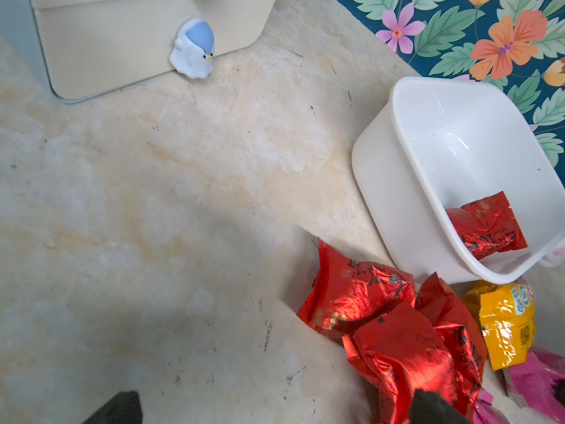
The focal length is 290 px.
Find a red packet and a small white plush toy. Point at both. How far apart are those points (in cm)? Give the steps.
Red packet: pixel (484, 222), depth: about 25.8 cm
Small white plush toy: pixel (192, 53), depth: about 18.5 cm
Gap across the image: about 25.6 cm
Depth gap = 25.8 - 18.5 = 7.3 cm
Total distance = sqrt(gap across the image^2 + depth gap^2) = sqrt(25.6^2 + 7.3^2) = 26.6 cm
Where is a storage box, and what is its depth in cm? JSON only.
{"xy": [90, 31], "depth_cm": 14.5}
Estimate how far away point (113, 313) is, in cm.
14.7
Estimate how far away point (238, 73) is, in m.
0.242
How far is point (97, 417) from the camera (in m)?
0.079
